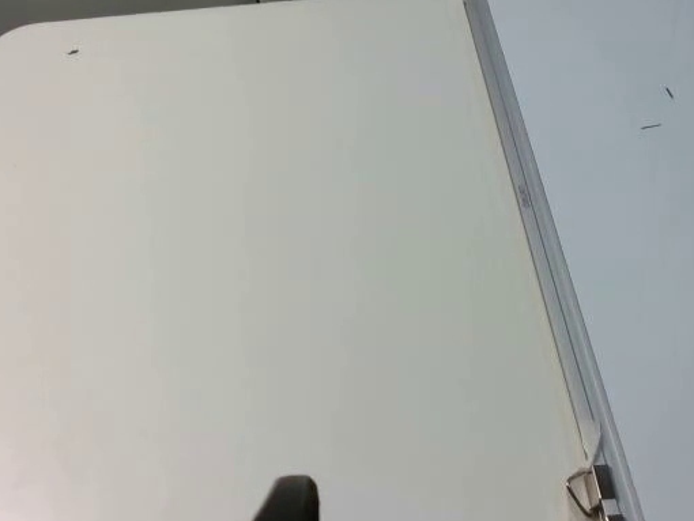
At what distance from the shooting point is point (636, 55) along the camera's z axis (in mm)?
650

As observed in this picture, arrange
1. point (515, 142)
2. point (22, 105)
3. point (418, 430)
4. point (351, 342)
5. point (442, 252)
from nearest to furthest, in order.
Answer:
point (418, 430) < point (351, 342) < point (442, 252) < point (515, 142) < point (22, 105)

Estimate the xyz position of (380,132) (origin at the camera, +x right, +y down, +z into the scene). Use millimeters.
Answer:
(25, -95, 627)

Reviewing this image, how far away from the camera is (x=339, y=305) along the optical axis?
1.687 feet

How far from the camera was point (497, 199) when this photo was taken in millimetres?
566

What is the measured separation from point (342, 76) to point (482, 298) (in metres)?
0.256

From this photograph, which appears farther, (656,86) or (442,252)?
(656,86)

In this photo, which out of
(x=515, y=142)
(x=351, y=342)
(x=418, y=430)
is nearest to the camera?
(x=418, y=430)

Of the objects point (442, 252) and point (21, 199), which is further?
point (21, 199)

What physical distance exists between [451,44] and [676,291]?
30.4cm

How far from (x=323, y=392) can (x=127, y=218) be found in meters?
0.208

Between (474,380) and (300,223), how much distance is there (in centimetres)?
17.1

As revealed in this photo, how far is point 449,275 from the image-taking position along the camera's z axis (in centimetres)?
52.4

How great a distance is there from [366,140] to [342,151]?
2.1 cm

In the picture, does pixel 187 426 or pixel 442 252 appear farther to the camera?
pixel 442 252

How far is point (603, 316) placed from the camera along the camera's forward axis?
483 millimetres

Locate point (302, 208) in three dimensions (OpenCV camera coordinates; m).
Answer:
(-0.031, -0.036, 0.578)

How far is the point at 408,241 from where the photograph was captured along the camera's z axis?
547 millimetres

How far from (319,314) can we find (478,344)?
0.099 m

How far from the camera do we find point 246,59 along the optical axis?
2.322ft

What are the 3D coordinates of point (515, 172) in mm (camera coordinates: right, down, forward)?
(116, -61, 578)

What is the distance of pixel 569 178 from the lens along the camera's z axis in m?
0.565

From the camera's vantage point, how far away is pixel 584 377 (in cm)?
45.7
